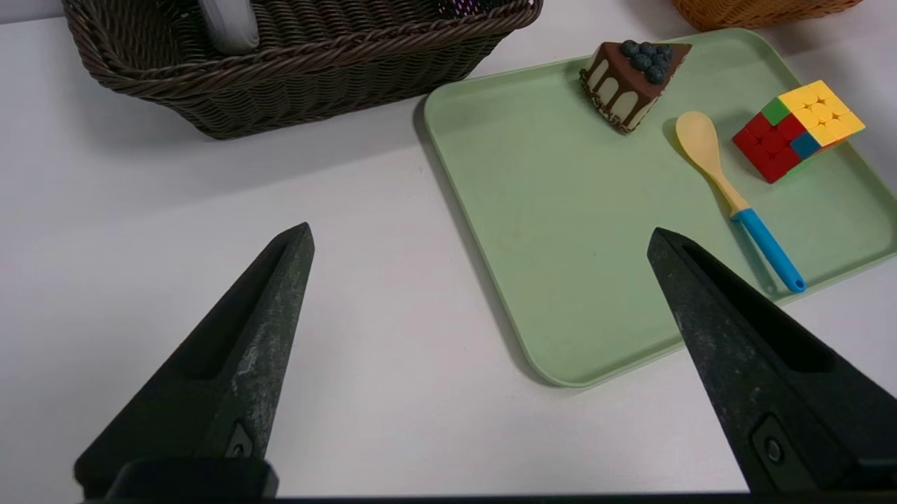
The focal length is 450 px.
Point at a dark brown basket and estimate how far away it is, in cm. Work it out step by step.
Pixel: (295, 78)
Endpoints: (87, 70), (472, 70)
Span in the image = 472 − 87 = 385 px
Actual span ≈ 26.4 cm
Depth = focal length × actual span / span in the image = 450 × 26.4 / 385 = 30.9 cm
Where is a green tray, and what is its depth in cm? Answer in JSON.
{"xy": [560, 230], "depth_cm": 35.7}
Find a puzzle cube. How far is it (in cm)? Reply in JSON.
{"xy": [799, 129], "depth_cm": 36.3}
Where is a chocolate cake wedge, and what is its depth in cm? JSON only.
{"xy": [631, 73], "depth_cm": 37.4}
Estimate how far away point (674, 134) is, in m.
0.41
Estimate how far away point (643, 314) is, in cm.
33.7
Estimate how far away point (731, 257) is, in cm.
36.7
